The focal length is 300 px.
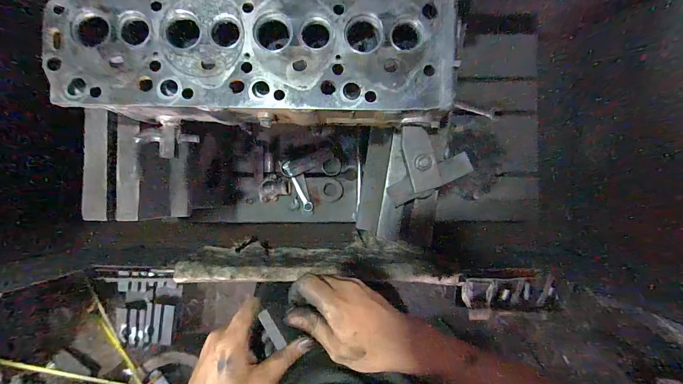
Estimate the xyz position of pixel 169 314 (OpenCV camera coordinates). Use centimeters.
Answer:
(-78.3, 55.8, 136.5)

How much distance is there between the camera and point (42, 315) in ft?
4.491

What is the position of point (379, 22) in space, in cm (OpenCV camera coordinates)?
(4.2, -18.7, 33.0)

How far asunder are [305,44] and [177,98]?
154 mm

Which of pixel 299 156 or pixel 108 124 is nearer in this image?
pixel 108 124

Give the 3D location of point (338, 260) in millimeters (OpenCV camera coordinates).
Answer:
(-8, 169, 738)

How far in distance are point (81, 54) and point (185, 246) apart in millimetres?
529

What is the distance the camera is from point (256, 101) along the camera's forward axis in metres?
0.332

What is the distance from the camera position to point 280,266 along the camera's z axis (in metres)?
0.707

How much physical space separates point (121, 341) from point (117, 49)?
1.493 meters

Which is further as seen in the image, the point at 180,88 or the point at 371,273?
the point at 371,273

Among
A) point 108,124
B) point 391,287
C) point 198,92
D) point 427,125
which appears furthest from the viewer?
point 391,287

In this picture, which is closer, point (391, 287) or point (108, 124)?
point (108, 124)

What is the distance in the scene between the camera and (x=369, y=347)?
27.4 centimetres

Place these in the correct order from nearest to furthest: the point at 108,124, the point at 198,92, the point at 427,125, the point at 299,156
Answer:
the point at 198,92 < the point at 427,125 < the point at 108,124 < the point at 299,156

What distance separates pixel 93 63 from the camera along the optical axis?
0.330m

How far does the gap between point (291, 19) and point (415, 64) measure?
0.147 meters

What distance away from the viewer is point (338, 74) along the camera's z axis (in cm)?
33.2

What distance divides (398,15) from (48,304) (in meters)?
1.902

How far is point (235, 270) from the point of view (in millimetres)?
702

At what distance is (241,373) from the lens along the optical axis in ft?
0.859

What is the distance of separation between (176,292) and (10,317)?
0.702 metres

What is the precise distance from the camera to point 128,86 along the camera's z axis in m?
0.329
